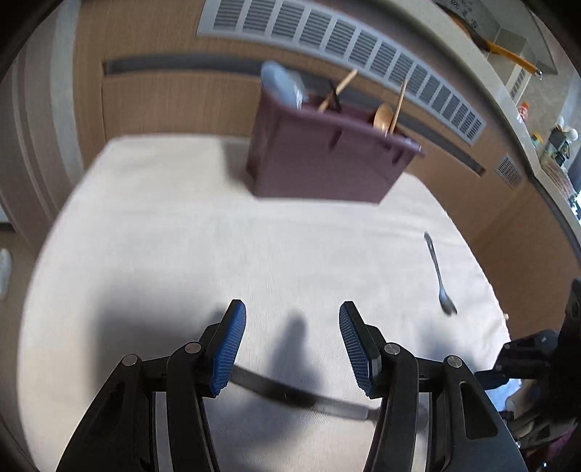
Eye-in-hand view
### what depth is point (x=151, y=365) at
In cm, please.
6.6 cm

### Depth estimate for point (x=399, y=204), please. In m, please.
0.308 m

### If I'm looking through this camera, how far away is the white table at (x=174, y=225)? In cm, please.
16.5 cm

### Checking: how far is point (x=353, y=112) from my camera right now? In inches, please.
9.2 in

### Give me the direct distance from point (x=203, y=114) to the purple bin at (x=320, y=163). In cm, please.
19.2 cm

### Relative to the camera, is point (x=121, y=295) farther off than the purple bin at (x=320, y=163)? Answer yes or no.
no

